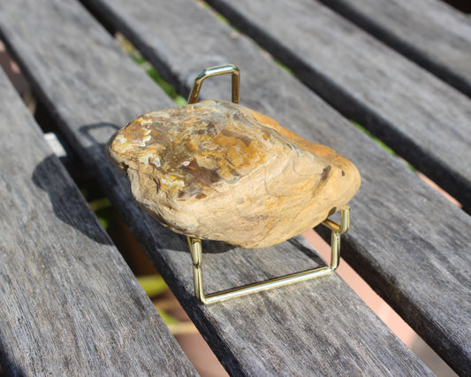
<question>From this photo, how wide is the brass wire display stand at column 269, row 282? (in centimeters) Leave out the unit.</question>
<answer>7</answer>
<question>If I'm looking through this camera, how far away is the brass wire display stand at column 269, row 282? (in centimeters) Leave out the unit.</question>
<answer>33</answer>
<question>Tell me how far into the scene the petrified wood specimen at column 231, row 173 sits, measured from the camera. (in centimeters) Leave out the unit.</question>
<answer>30</answer>
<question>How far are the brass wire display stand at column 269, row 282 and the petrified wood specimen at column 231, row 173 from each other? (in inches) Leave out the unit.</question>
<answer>2</answer>
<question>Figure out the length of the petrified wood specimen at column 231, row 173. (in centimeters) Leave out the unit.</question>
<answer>10</answer>
